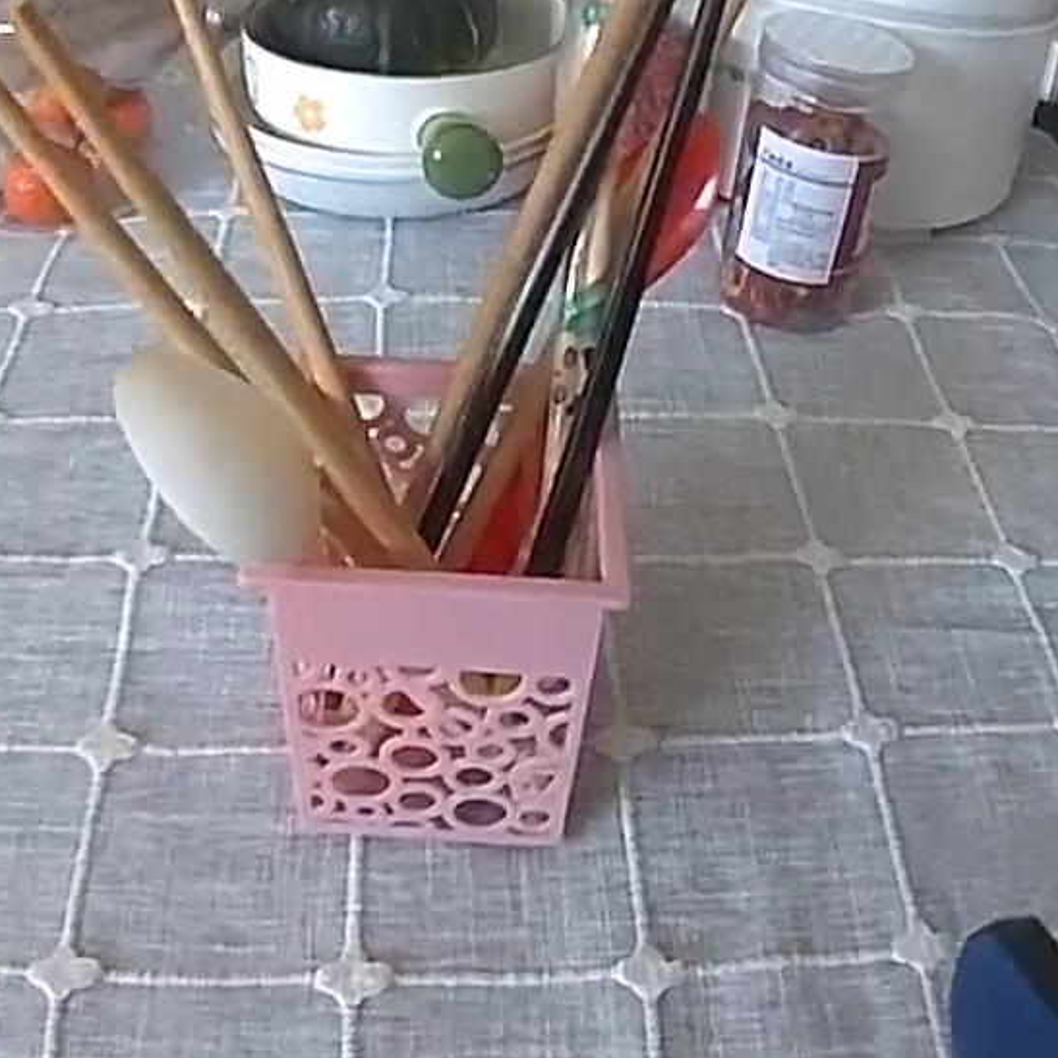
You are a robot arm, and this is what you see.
Input: Could you tell me the width of the white spoon?
[A] 14 millimetres
[B] 93 millimetres
[C] 50 millimetres
[D] 27 millimetres
Output: [D] 27 millimetres
Input: Looking at this picture, how long is the white spoon?
[A] 92 millimetres
[B] 50 millimetres
Output: [B] 50 millimetres
Input: Checking: how far is the pink lattice holder seen at (432, 701) from the white spoon seen at (229, 465)?
[A] 79 millimetres
[B] 170 millimetres
Output: [A] 79 millimetres
Input: Tell me: the white spoon or the pink lattice holder, which is nearer the camera?
[A] the white spoon
[B] the pink lattice holder
Output: [A] the white spoon
